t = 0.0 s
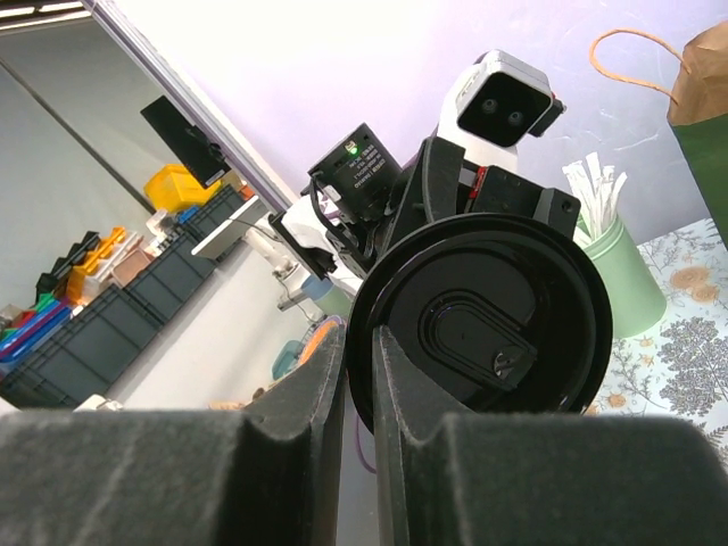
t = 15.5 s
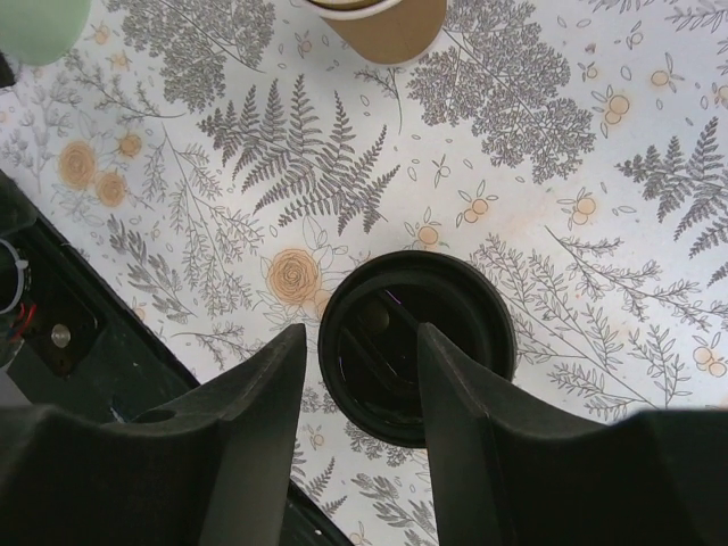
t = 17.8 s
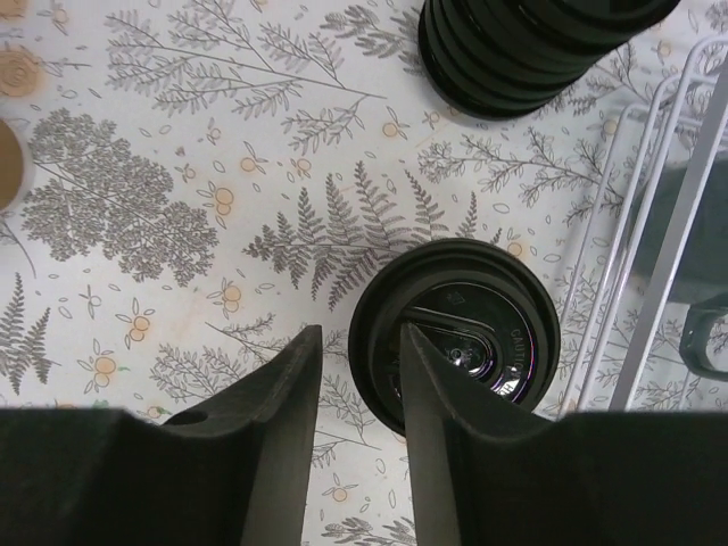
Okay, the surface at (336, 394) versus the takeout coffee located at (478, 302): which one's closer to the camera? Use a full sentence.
Between the takeout coffee located at (478, 302) and the surface at (336, 394), the nearer to the camera turns out to be the takeout coffee located at (478, 302).
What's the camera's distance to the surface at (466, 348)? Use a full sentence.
The camera is separated from the surface at (466, 348) by 17.6cm.
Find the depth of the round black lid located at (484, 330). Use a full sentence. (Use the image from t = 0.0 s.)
Looking through the camera, the round black lid located at (484, 330) is about 15.5cm away.
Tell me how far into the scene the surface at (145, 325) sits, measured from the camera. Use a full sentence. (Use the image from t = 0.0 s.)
The depth of the surface at (145, 325) is 241.4cm.
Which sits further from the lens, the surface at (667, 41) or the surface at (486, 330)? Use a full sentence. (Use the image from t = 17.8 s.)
Comparing the surface at (486, 330) with the surface at (667, 41), the object at greater depth is the surface at (667, 41).
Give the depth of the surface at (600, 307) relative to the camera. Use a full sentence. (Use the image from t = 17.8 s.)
The camera is separated from the surface at (600, 307) by 28.3cm.
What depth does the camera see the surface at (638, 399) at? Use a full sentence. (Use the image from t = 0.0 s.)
The distance between the lens and the surface at (638, 399) is 52.2cm.
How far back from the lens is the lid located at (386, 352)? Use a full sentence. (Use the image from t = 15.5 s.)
The range from the camera to the lid located at (386, 352) is 19.2cm.
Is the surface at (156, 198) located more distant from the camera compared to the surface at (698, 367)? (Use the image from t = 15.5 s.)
yes
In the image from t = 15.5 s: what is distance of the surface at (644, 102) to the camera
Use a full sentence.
From the lens, the surface at (644, 102) is about 25.2cm away.
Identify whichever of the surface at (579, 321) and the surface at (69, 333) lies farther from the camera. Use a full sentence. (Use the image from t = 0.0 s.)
Checking the surface at (579, 321) against the surface at (69, 333), the farther from the camera turns out to be the surface at (69, 333).
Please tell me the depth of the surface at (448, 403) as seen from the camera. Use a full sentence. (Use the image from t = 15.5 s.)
The surface at (448, 403) has a depth from the camera of 9.3cm.
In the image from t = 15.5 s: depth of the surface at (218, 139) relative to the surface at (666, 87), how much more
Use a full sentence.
From the camera, the surface at (218, 139) is more distant than the surface at (666, 87) by 8.1cm.
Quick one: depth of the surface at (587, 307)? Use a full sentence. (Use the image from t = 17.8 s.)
Along the camera's viewing axis, the surface at (587, 307) is 28.3cm out.
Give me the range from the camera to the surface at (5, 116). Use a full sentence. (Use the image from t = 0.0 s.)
Along the camera's viewing axis, the surface at (5, 116) is 270.8cm out.
